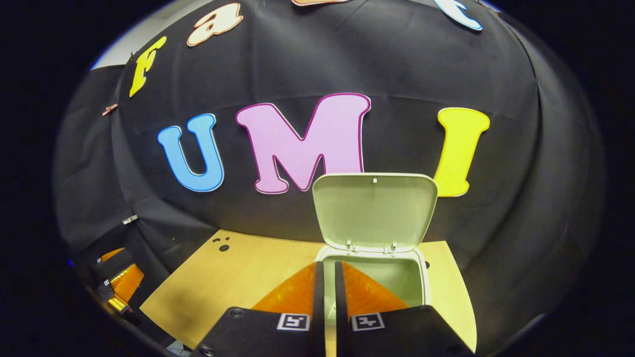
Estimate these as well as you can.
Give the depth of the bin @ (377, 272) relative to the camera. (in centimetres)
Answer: 37.2 centimetres.
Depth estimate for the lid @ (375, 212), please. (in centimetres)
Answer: 28.9 centimetres.
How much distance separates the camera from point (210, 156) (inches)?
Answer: 21.6 inches.
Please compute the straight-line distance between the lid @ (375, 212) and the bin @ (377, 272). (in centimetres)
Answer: 20.8 centimetres.
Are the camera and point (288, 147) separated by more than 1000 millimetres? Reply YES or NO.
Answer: NO.
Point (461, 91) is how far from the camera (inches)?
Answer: 12.4 inches.
